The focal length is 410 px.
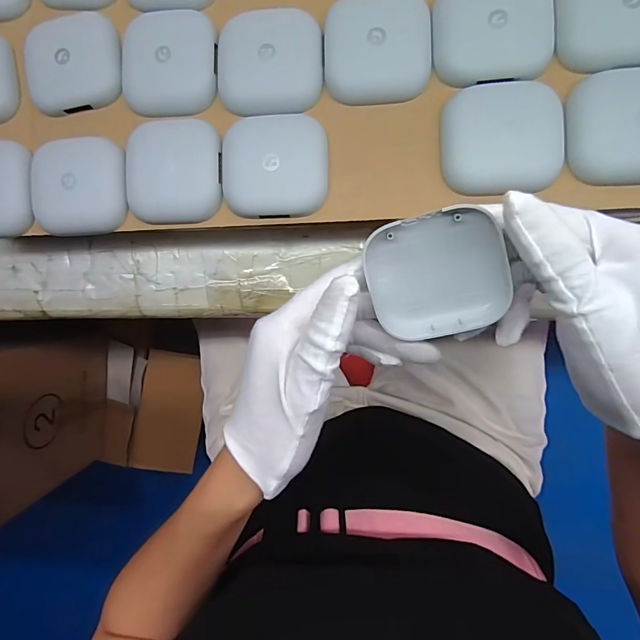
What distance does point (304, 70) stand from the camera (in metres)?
0.240

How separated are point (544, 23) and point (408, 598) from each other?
1.289 ft

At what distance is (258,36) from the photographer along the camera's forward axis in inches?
9.15

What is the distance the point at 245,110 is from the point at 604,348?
9.11 inches

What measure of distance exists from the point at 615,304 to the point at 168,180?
24.9cm

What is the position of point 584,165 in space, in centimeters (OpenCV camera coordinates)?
(15.3, -9.1, 24.0)

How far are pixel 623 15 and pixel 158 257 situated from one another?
32.8 centimetres

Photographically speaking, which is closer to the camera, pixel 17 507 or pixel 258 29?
pixel 258 29

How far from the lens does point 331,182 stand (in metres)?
0.251

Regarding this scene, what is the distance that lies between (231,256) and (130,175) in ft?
0.292

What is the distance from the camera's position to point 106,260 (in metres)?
0.310

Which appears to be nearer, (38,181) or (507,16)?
(507,16)

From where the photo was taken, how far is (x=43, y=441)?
591mm

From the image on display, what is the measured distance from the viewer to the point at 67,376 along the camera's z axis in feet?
2.054

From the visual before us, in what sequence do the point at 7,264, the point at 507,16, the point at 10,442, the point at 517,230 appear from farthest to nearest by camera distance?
1. the point at 10,442
2. the point at 7,264
3. the point at 507,16
4. the point at 517,230

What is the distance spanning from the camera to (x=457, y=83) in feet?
0.789

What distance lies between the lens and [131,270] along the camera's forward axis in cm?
31.1

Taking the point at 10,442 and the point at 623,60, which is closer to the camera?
the point at 623,60

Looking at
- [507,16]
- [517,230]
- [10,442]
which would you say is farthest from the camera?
[10,442]

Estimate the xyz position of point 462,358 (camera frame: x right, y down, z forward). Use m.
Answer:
(0.159, 0.042, 0.478)

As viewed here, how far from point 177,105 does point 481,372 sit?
40.5cm

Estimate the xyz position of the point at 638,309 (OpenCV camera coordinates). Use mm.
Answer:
(134, -5, 181)

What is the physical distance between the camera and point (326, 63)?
0.241m
